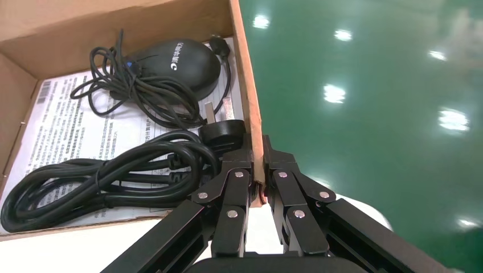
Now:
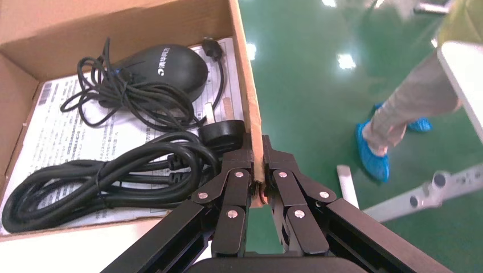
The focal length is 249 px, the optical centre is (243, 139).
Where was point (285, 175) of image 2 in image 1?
on the gripper
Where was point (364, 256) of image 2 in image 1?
on the gripper
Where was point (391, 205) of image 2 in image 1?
out of view
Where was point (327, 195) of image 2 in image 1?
on the gripper
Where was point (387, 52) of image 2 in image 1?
out of view
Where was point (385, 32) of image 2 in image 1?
out of view
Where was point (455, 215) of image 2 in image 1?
out of view
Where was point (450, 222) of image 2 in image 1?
out of view
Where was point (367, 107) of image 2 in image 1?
out of view
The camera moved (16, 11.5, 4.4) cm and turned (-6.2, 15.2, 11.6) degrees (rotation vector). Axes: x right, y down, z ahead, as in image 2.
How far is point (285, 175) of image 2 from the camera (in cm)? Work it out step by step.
Same point in image 1: it moves with the camera, so can't triangulate
Depth by eye ≈ 11.3 cm
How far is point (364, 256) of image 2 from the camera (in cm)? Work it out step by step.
Same point in image 1: it moves with the camera, so can't triangulate
Depth by eye ≈ 8.3 cm
